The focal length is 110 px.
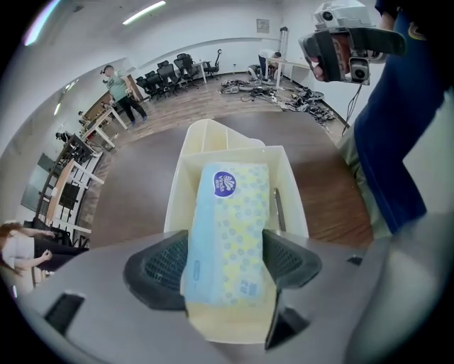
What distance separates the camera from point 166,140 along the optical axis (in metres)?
0.316

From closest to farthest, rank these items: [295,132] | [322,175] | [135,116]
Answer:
1. [322,175]
2. [295,132]
3. [135,116]

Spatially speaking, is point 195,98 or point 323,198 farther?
point 195,98

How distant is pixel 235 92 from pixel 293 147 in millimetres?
2783

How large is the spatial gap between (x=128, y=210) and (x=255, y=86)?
10.447ft

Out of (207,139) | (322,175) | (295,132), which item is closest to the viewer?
(207,139)

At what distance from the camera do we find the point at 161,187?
0.753ft

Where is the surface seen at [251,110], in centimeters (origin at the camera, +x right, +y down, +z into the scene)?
(43.5, -122.7, 169.6)

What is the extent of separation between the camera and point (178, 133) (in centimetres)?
32.3

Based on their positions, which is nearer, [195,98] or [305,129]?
[305,129]

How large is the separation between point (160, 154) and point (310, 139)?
0.432m

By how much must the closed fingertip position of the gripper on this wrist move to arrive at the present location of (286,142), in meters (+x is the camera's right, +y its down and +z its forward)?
(0.144, -0.147, 0.134)

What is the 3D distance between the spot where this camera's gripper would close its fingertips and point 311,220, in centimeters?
15.2

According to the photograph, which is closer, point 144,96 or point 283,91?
point 283,91

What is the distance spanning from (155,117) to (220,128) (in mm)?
3013

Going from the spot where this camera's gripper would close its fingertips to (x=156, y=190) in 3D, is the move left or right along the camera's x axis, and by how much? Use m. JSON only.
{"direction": "left", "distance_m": 0.175}

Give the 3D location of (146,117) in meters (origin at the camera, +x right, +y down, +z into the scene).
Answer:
(-2.156, -1.640, 2.208)

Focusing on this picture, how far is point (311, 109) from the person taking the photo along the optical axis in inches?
57.72

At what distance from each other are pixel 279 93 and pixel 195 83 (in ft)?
10.032

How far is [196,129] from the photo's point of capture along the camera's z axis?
15.0 centimetres

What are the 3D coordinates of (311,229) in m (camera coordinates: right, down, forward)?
(0.148, 0.087, 0.149)

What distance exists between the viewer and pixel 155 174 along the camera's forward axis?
0.251 metres

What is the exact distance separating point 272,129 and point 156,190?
340 millimetres

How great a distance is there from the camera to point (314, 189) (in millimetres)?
180

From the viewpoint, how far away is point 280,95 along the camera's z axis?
1912 millimetres

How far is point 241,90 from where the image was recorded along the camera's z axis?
220.2 cm

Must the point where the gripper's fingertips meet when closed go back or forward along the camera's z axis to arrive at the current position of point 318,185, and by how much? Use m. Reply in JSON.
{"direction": "forward", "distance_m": 0.072}
